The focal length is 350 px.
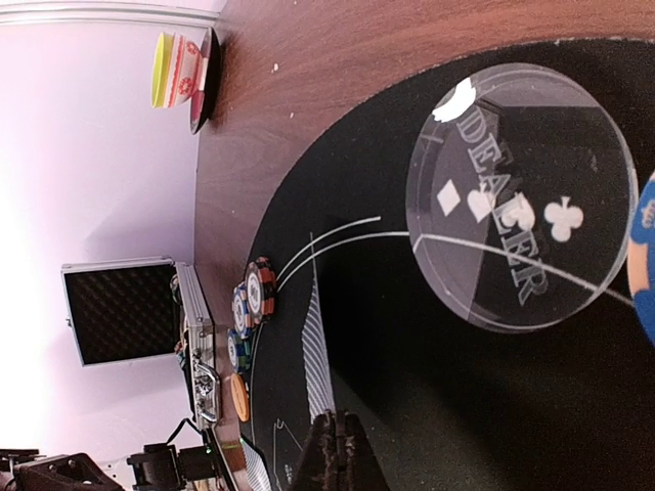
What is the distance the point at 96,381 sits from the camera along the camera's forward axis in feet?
1.884

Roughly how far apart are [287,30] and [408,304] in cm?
19.6

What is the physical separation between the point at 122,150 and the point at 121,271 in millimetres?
213

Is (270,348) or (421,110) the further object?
(270,348)

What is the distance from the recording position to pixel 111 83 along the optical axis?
48.4cm

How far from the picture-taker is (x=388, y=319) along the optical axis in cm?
11.7

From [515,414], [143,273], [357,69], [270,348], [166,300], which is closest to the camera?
[515,414]

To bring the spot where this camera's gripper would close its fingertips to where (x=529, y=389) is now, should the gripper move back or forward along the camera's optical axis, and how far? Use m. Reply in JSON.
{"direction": "back", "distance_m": 0.023}

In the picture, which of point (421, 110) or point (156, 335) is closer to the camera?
point (421, 110)

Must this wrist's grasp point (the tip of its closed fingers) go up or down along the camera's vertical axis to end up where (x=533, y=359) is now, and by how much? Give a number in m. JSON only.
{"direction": "up", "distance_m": 0.027}

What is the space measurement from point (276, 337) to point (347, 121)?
0.454 feet

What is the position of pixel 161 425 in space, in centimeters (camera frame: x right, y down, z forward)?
(-39.9, 42.5, 66.6)

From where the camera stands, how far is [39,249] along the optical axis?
1.560ft

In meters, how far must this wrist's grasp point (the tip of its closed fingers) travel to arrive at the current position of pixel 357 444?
0.022

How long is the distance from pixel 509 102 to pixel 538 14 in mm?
29

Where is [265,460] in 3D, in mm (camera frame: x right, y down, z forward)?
(-58, 190, 258)

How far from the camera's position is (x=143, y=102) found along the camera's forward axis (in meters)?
0.523

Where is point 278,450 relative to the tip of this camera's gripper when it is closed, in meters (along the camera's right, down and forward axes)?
(-0.041, 0.099, 0.132)

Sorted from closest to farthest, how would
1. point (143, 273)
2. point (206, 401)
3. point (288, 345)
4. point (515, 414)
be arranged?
point (515, 414), point (288, 345), point (206, 401), point (143, 273)

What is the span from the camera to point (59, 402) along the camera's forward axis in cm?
53.4

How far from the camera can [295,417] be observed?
19.2 cm

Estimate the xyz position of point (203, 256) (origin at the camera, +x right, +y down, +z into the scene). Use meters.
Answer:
(-0.185, 0.019, 0.474)

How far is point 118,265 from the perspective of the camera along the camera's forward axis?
513 mm

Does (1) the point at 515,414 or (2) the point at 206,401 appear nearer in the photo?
(1) the point at 515,414

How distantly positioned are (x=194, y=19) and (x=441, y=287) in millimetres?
653

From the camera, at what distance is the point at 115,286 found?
526mm

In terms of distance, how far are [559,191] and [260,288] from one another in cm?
17.5
